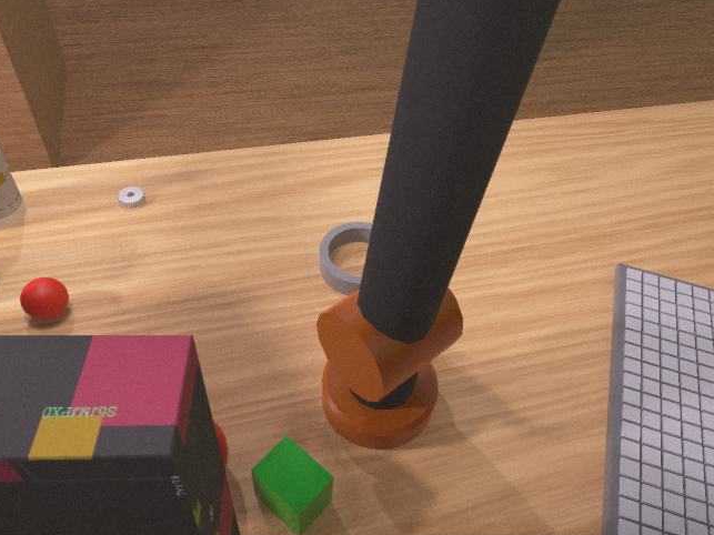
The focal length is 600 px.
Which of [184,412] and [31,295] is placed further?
[31,295]

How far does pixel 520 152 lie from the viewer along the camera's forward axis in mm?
861

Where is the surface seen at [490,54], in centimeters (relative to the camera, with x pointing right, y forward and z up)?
(5.9, 26.1, 9.4)

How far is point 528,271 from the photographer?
0.71 meters

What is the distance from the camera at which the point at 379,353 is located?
442mm

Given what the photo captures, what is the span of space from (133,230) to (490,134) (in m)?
0.53

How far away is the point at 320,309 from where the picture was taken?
0.65 m

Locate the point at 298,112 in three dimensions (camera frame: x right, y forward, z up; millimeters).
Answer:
(-194, 1973, 512)

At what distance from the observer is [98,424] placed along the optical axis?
245 mm

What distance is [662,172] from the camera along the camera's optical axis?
85.2cm

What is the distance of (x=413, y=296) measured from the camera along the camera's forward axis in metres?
0.41

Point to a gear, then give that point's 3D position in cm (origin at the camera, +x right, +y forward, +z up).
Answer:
[131, 197], at (-27.3, 73.3, 8.6)

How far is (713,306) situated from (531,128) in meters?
0.38

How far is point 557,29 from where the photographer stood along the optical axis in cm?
251.0

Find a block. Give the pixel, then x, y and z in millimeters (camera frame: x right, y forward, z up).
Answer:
(292,485), at (-50, 470, -169)

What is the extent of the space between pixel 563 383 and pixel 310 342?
0.26 metres

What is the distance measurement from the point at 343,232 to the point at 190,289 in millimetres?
183

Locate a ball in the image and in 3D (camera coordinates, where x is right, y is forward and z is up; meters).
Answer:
(44, 298), at (-0.303, 0.591, -0.030)
